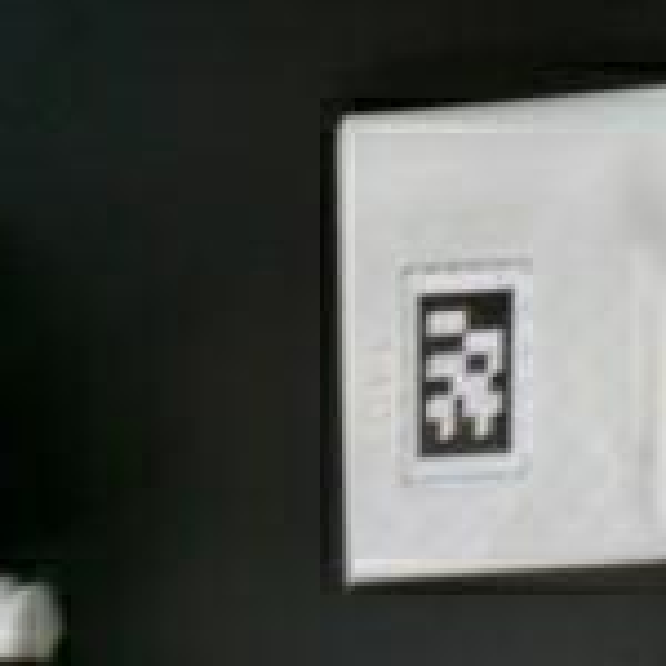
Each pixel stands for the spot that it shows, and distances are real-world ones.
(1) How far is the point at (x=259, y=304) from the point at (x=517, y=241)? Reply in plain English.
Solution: Straight-line distance, the point at (x=259, y=304) to the point at (x=517, y=241): 5.7 cm.
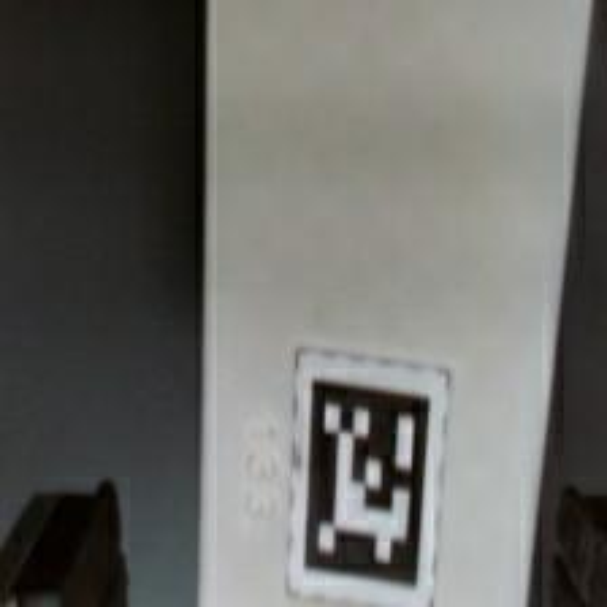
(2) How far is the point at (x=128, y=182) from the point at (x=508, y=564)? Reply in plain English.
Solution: Straight-line distance, the point at (x=128, y=182) to the point at (x=508, y=564): 9.2 cm.
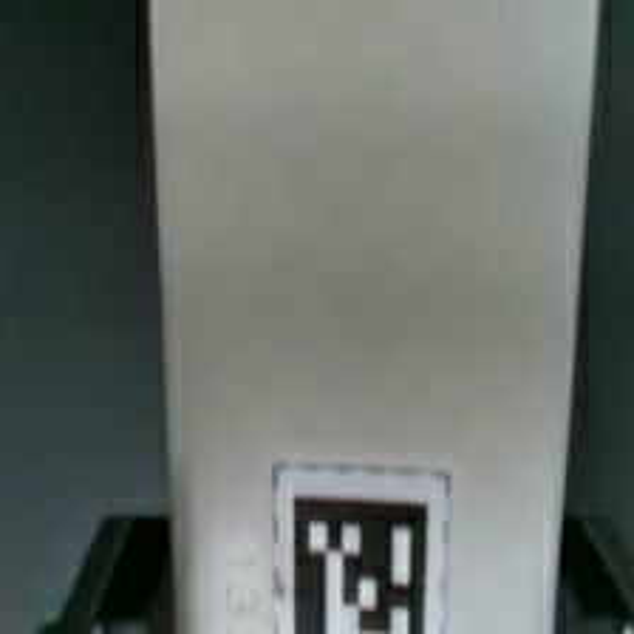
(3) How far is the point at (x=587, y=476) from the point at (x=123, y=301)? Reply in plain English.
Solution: Straight-line distance, the point at (x=587, y=476) to the point at (x=123, y=301): 10.3 cm.
